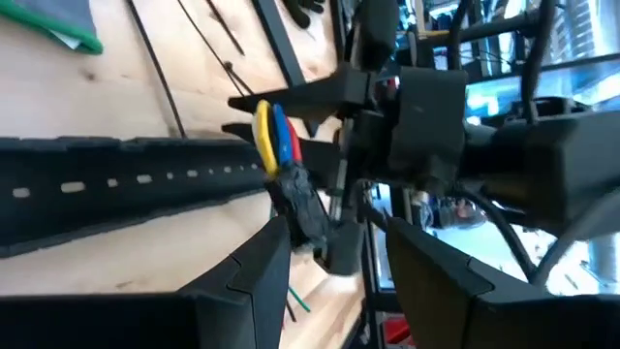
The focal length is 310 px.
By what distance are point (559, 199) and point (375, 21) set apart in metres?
0.148

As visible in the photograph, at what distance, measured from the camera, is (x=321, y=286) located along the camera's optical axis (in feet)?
1.739

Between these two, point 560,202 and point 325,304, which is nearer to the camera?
point 560,202

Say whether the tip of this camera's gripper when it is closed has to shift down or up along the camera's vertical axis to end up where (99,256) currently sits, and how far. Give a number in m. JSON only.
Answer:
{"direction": "down", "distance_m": 0.033}

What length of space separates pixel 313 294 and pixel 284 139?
41.2 cm

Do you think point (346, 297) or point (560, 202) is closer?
point (560, 202)

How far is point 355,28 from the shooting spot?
0.736 ft

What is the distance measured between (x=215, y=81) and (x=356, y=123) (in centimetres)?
19.2

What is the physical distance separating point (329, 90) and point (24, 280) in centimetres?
20.4

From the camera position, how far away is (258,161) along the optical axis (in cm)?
38.9

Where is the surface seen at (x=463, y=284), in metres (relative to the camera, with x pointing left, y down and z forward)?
(-0.030, 0.021, 0.062)

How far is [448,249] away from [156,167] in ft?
0.781

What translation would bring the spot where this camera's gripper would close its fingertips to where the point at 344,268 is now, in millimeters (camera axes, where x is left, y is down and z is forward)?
(-11, 39, 94)

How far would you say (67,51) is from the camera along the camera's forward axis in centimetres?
19.8

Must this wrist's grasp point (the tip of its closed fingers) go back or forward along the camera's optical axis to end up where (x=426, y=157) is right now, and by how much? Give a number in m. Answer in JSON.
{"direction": "forward", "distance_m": 0.047}

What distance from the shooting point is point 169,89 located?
0.271 m

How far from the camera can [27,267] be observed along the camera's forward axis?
0.171 metres

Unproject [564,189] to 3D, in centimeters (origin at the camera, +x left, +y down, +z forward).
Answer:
(-12.5, 0.6, 15.4)

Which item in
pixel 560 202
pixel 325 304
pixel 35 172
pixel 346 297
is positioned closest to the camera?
pixel 560 202

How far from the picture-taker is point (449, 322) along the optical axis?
0.217ft

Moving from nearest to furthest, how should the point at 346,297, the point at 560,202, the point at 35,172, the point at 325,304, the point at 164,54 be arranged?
the point at 560,202
the point at 35,172
the point at 164,54
the point at 325,304
the point at 346,297

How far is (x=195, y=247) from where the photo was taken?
11.17 inches

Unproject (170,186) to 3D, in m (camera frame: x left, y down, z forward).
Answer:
(0.120, 0.007, 0.263)

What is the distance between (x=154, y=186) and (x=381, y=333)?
26.68 inches

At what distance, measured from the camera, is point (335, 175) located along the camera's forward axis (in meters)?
0.207

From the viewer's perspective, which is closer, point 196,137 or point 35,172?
point 35,172

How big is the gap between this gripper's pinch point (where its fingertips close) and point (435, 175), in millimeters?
71
